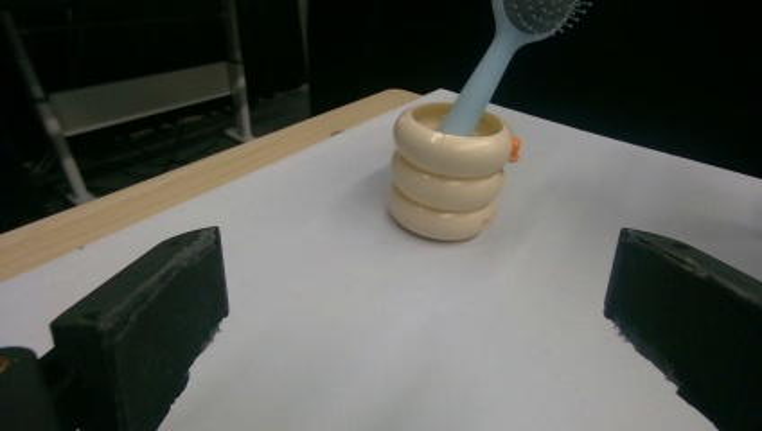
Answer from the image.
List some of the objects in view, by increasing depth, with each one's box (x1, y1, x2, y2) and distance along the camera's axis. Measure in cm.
1. light blue hairbrush: [440, 0, 589, 136]; 29.2 cm
2. cream ribbed cup: [388, 104, 516, 241]; 31.8 cm

